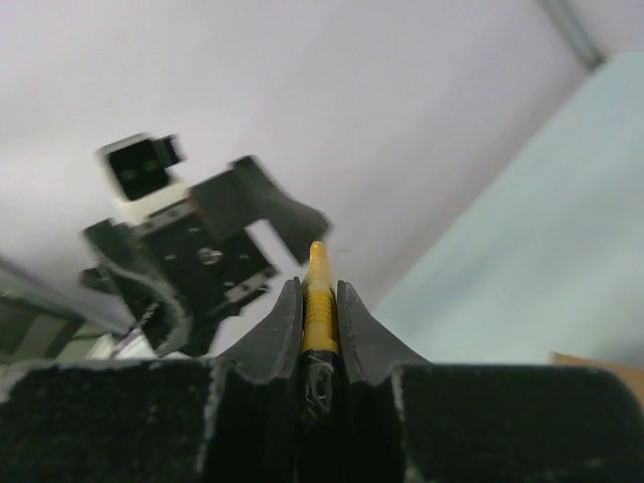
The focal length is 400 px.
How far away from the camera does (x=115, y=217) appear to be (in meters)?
0.73

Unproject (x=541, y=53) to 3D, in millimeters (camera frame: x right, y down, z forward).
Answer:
(414, -366, 748)

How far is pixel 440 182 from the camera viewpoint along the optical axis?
0.82 meters

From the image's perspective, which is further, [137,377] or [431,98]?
[431,98]

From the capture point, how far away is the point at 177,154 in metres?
0.33

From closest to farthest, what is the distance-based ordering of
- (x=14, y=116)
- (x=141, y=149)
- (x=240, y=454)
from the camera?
(x=240, y=454) < (x=141, y=149) < (x=14, y=116)

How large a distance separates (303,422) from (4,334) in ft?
2.79

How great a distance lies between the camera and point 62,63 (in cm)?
61.5

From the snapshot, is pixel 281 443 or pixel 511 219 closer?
pixel 281 443

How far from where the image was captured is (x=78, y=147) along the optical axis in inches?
26.41

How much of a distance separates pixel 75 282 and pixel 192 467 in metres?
0.89

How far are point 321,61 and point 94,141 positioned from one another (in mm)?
417

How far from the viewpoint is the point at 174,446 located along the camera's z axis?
0.101 ft

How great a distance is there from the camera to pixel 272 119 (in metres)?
0.71

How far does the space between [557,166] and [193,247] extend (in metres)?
0.64

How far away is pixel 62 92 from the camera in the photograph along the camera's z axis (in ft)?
2.07

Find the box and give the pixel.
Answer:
(604, 364)

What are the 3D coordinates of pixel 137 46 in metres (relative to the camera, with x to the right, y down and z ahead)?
(-0.304, -0.317, 0.625)
